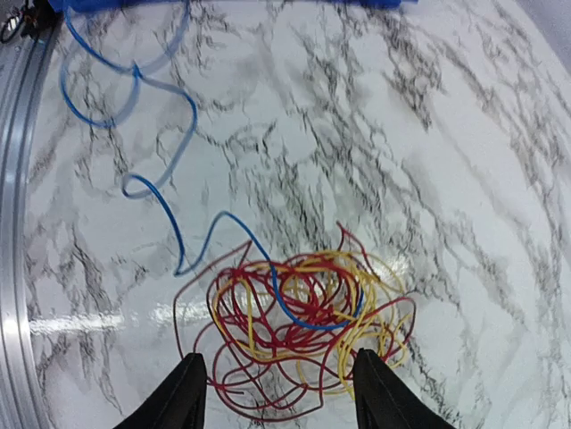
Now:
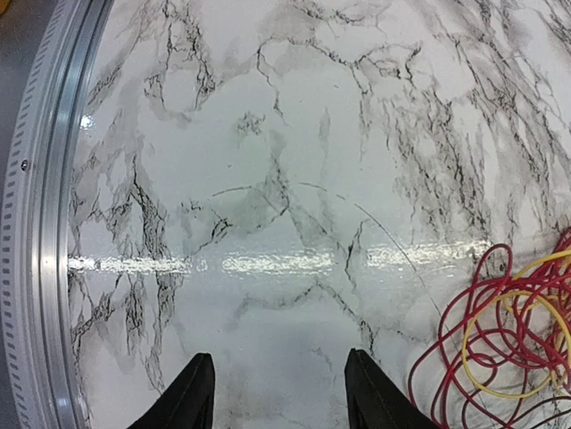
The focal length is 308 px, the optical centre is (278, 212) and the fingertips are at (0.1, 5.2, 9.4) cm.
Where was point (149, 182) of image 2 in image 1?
[86, 244]
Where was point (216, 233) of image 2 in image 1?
[138, 278]
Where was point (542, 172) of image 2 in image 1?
[375, 203]
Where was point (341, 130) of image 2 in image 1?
[216, 197]
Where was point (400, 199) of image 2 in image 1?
[260, 240]
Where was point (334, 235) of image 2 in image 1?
[216, 270]
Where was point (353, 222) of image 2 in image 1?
[229, 259]
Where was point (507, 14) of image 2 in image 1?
[351, 80]
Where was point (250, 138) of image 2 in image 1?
[154, 207]
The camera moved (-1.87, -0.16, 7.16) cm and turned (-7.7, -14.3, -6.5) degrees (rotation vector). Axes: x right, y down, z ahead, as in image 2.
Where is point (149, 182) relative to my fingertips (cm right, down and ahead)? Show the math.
In image 1: (86, 244)
Lens distortion: too large to triangulate
Depth by eye ≈ 17.8 cm
Right of the camera ≈ -7.9 cm
Down from the camera ≈ -1.8 cm
From the fingertips = (right, down, depth) − fingertips = (-7.9, -1.8, 17.8) − (0.1, 5.2, 9.4) = (-8.0, -7.0, 8.4) cm
Would the fingertips close on that exact spot? no
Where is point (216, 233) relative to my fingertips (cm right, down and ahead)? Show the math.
In image 1: (138, 278)
Lens distortion: too large to triangulate
Depth by eye ≈ 16.2 cm
Right of the camera = (x − centre x) × depth / focal length = (216 − 278) × 16.2 / 308 = -3.3 cm
Down from the camera = (y − centre y) × depth / focal length = (233 − 212) × 16.2 / 308 = 1.1 cm
From the fingertips = (right, down, depth) − fingertips = (-3.3, 1.1, 16.2) − (0.1, 5.2, 9.4) = (-3.4, -4.1, 6.8) cm
Would the fingertips close on that exact spot? no
